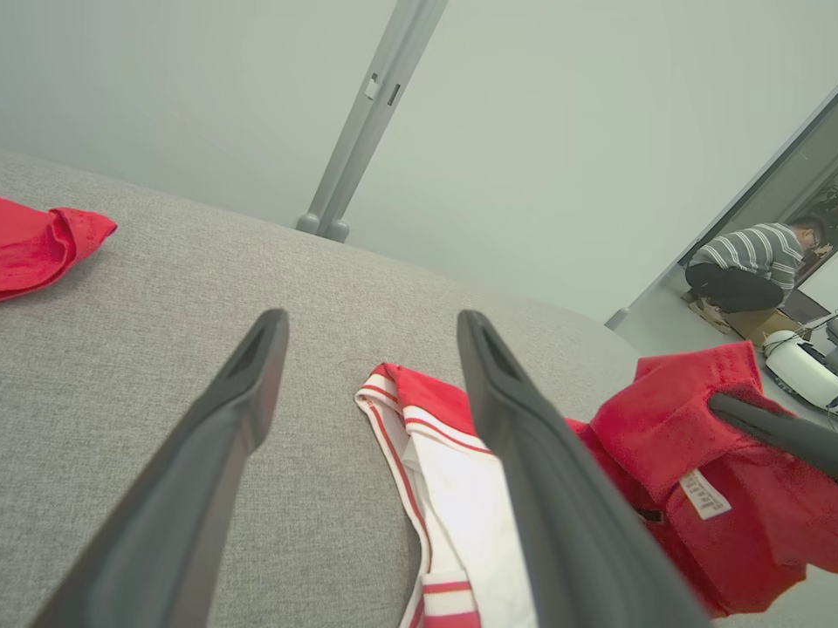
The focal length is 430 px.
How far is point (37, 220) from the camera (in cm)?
23.4
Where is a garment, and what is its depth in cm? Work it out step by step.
Location: (737, 290)
Edge pixels: (728, 312), (737, 268)
Size in the image = sqrt((737 - 728)^2 + (312 - 268)^2) = 45 px
Physical size ≈ 28.0 cm
Distance = focal length * physical size / size in the image = 430 * 28.0 / 45 = 267.6 cm
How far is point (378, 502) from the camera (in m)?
0.23
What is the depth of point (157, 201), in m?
0.36
